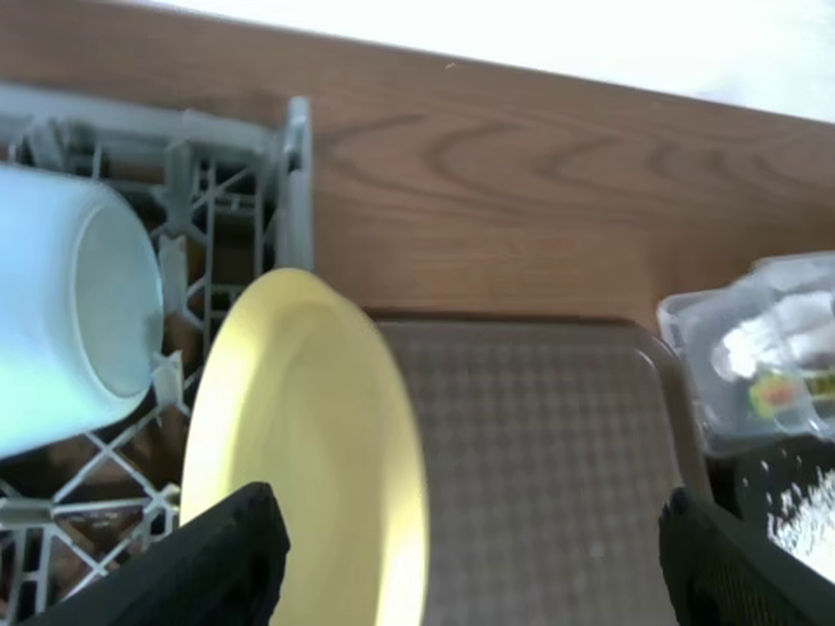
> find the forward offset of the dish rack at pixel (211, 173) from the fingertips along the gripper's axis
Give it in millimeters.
269
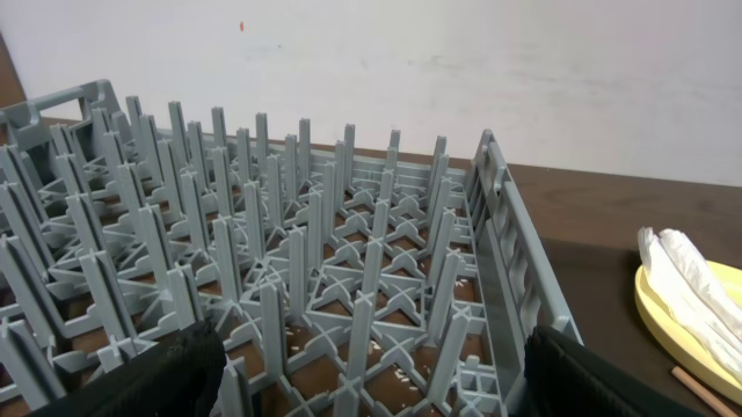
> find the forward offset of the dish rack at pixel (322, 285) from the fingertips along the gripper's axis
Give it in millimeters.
192
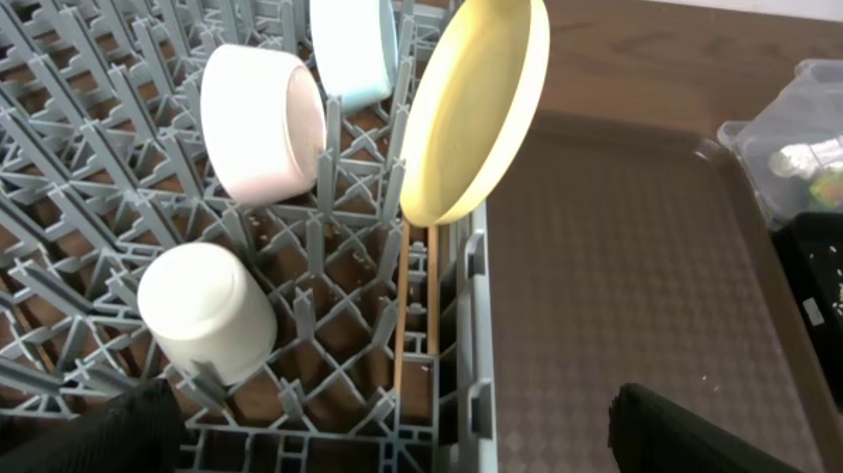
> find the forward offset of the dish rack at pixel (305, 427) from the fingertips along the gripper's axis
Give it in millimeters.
155
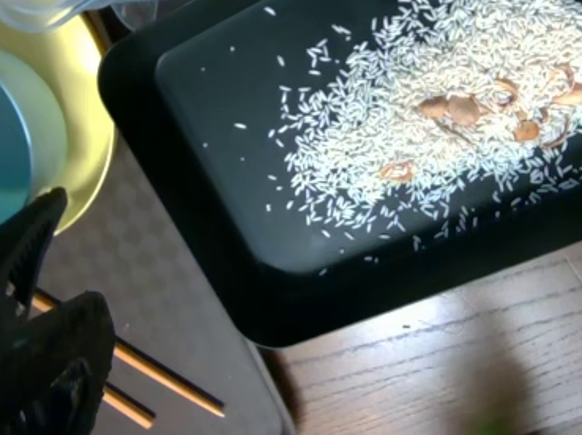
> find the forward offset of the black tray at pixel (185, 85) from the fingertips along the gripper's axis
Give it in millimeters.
210
